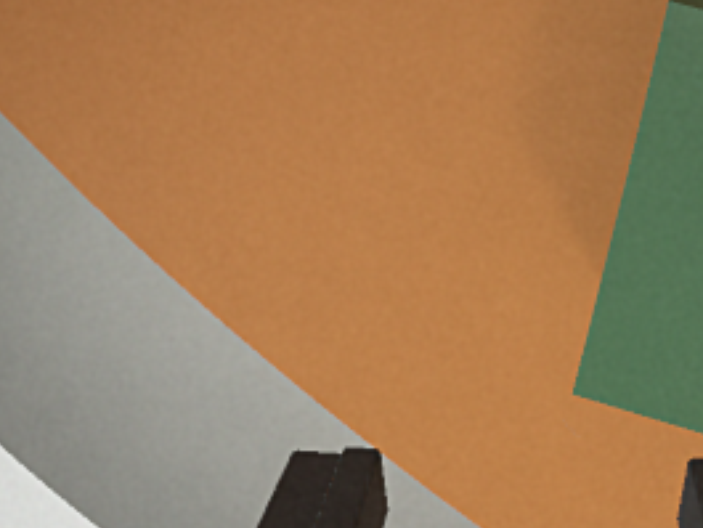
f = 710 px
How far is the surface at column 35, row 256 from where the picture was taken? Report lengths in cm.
212.7

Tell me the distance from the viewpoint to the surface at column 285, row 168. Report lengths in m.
0.231

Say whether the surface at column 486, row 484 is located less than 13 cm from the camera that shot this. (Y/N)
N.

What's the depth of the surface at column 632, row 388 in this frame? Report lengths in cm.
15.9

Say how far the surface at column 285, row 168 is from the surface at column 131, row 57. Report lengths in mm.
70

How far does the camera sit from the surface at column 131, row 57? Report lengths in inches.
9.2

